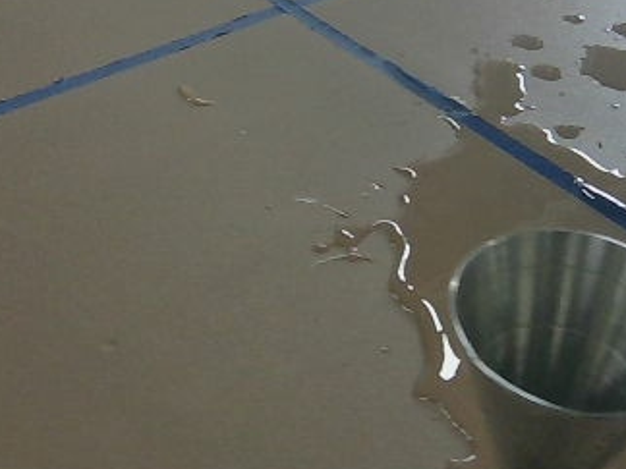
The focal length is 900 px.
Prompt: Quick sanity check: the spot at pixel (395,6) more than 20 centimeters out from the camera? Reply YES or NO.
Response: YES

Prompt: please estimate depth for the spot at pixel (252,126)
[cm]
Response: 41.2 centimeters

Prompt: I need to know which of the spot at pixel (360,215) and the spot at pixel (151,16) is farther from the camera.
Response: The spot at pixel (151,16)

